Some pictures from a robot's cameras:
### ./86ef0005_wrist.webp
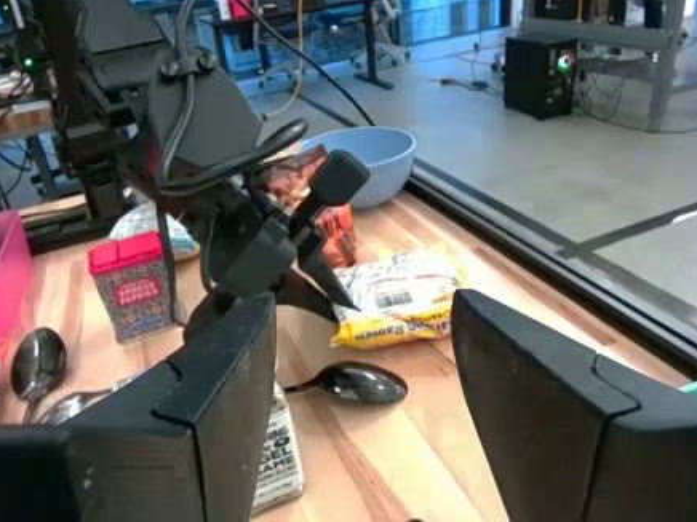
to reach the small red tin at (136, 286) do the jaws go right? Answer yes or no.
no
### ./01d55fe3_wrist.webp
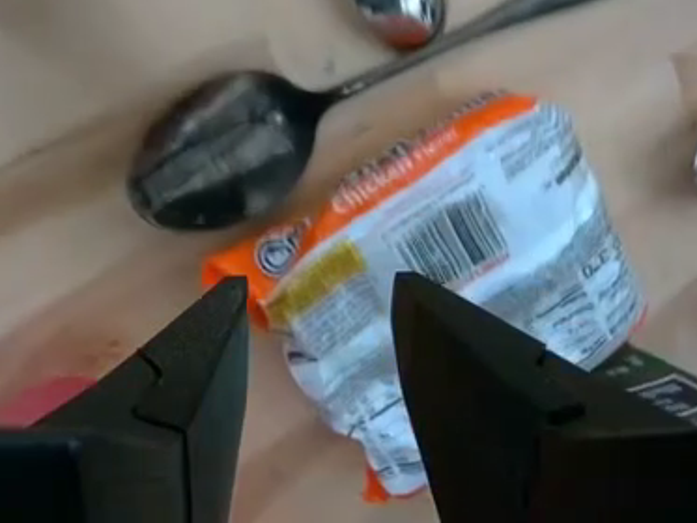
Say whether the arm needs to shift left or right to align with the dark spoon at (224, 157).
left
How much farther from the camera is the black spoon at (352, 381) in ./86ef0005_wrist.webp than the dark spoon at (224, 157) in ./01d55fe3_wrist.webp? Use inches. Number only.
8
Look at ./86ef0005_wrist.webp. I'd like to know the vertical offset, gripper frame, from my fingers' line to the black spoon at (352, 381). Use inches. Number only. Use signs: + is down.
7
